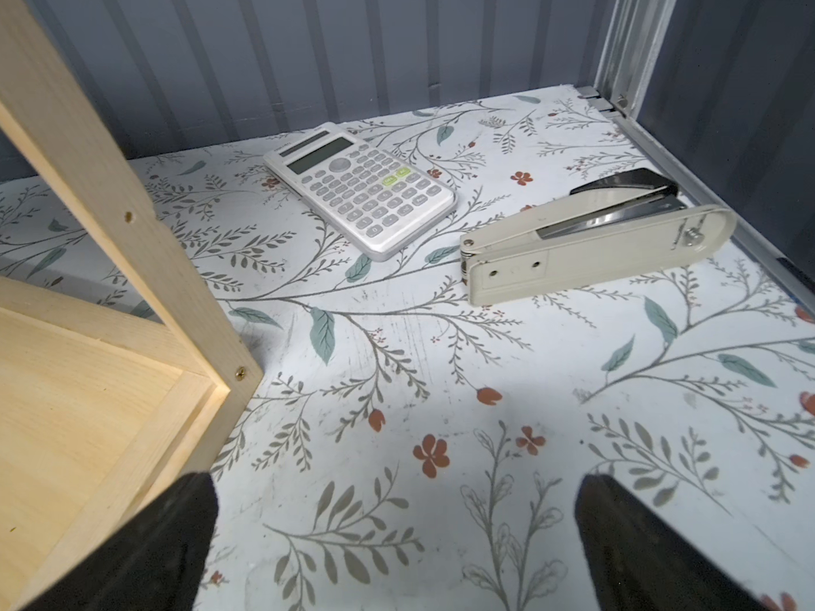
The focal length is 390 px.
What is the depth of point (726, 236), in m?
0.228
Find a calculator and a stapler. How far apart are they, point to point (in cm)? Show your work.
Calculator: pixel (372, 197), depth ≈ 30.0 cm
Stapler: pixel (621, 228), depth ≈ 22.2 cm
Offset across the image ≈ 15.2 cm
Depth offset = 30.0 - 22.2 = 7.8 cm
Straight-line distance = √(offset across the image² + depth offset²) = √(15.2² + 7.8²) = 17.1 cm
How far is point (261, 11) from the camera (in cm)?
36.3
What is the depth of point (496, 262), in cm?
22.6
